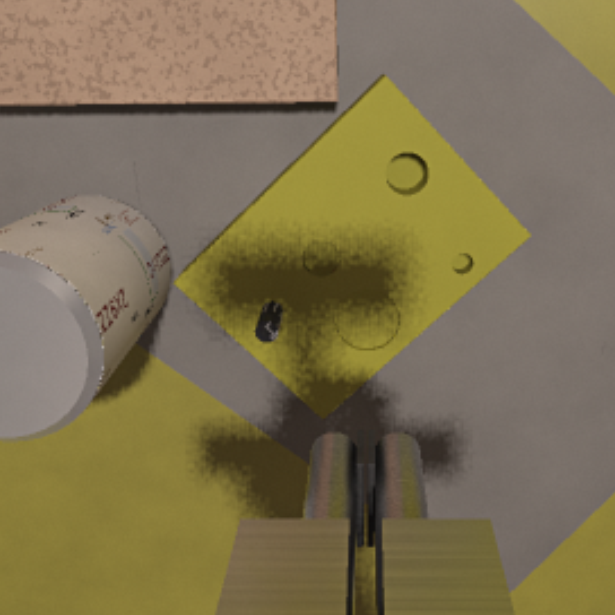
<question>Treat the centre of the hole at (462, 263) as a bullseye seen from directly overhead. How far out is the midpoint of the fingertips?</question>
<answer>approx. 5.1 centimeters</answer>
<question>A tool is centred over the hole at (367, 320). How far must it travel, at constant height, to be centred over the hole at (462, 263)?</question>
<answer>approx. 5.2 centimeters</answer>
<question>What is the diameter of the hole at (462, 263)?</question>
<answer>approx. 1.0 centimeters</answer>
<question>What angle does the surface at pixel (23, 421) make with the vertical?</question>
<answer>approx. 89°</answer>
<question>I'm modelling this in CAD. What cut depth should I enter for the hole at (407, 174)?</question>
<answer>approx. 1.7 centimeters</answer>
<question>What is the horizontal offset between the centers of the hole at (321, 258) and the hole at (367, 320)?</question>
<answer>approx. 3.8 centimeters</answer>
